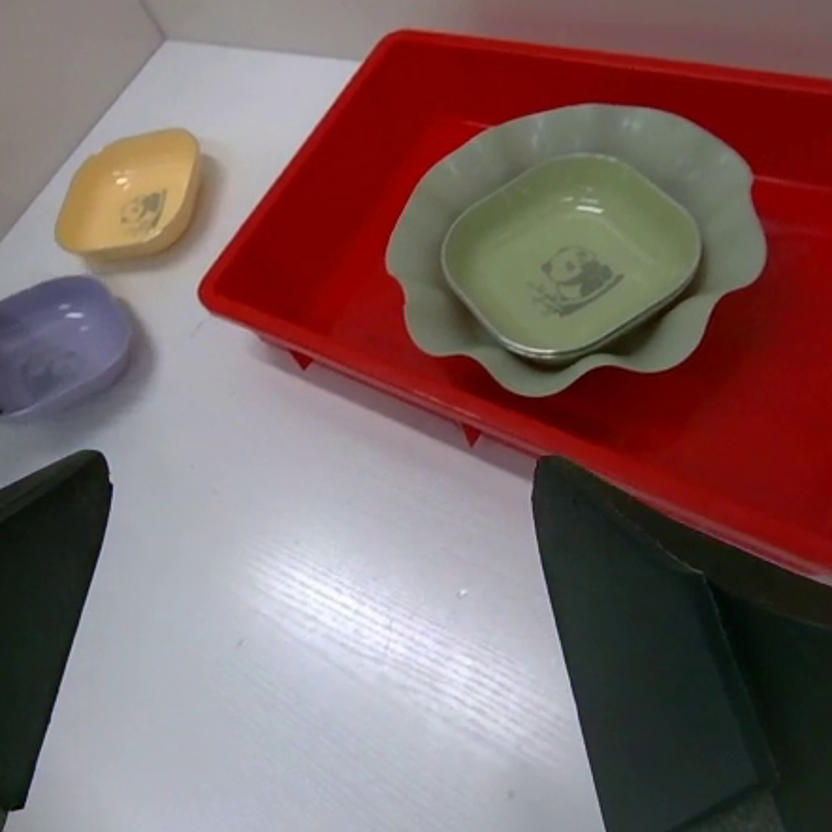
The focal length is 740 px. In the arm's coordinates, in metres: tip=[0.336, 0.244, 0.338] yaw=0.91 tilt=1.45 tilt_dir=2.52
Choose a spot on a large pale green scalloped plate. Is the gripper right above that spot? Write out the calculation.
Large pale green scalloped plate: pixel (725, 211)
Spot straight below the gripper: (533, 709)
Error right in the picture: about 0.157 m
Error up in the picture: about 0.255 m
Picture right, in the arm's axes = (cos(yaw), sin(yaw)) = (cos(0.91), sin(0.91)) = (0.614, 0.790)
Picture up, in the arm's axes = (-sin(yaw), cos(yaw)) = (-0.790, 0.614)
Move = error right * picture right + error up * picture up = 0.157 * (0.614, 0.790) + 0.255 * (-0.790, 0.614) = (-0.105, 0.281) m
Goal = tip + move = (0.336, 0.244) + (-0.105, 0.281) = (0.231, 0.525) m
Length of the move = sqrt((-0.105)^2 + 0.281^2) = 0.300 m
Lined up (within 0.02 m)? 0.300 >= 0.02, so no
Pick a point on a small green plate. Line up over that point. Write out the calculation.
Small green plate: pixel (571, 258)
Spot straight below the gripper: (533, 709)
Error right in the picture: about 0.066 m
Error up in the picture: about 0.282 m
Picture right, in the arm's axes = (cos(yaw), sin(yaw)) = (cos(0.91), sin(0.91)) = (0.614, 0.790)
Picture up, in the arm's axes = (-sin(yaw), cos(yaw)) = (-0.790, 0.614)
Move = error right * picture right + error up * picture up = 0.066 * (0.614, 0.790) + 0.282 * (-0.790, 0.614) = (-0.182, 0.225) m
Goal = tip + move = (0.336, 0.244) + (-0.182, 0.225) = (0.154, 0.469) m
Length of the move = sqrt((-0.182)^2 + 0.225^2) = 0.289 m
Already lined up (within 0.02 m)? 0.289 >= 0.02, so no
